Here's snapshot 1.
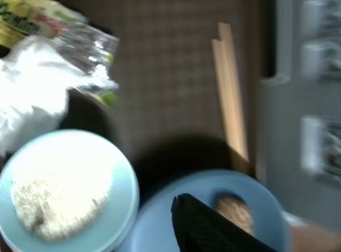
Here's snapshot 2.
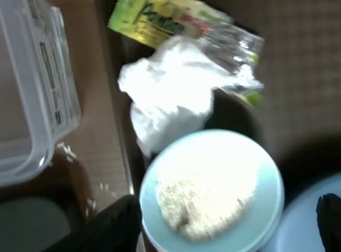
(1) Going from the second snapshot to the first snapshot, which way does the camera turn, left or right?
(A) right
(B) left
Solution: (A)
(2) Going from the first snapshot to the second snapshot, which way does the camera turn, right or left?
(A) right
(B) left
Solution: (B)
